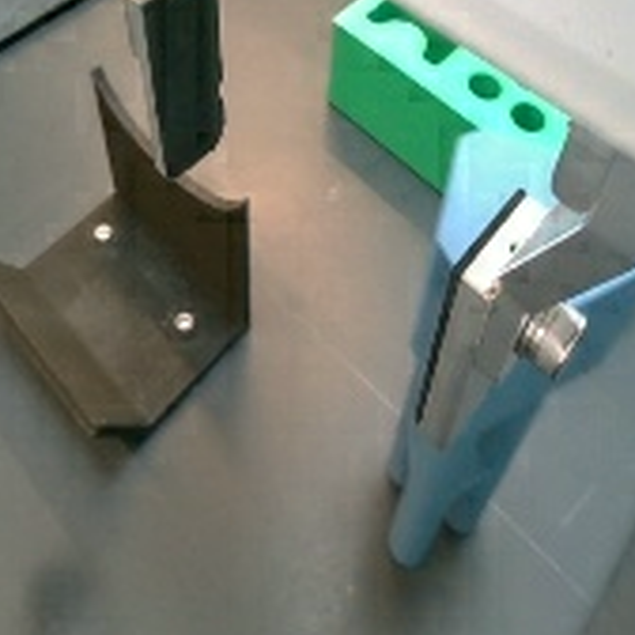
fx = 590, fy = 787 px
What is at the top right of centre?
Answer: It is a green block with holes in its top.
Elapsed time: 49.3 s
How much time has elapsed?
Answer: The elapsed time is 49.3 s.
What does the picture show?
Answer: A close view of a grey surface holding a dark curved holder, a green block with holes and a blue pronged object, with gripper fingers in view.
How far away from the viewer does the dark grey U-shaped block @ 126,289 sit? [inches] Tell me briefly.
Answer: 13.5 inches.
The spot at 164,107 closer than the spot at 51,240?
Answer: Yes.
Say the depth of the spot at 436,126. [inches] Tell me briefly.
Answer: Approximately 15.4 inches.
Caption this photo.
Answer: A gripper's view of a grey work surface with a dark bracket, a green block and a blue part.
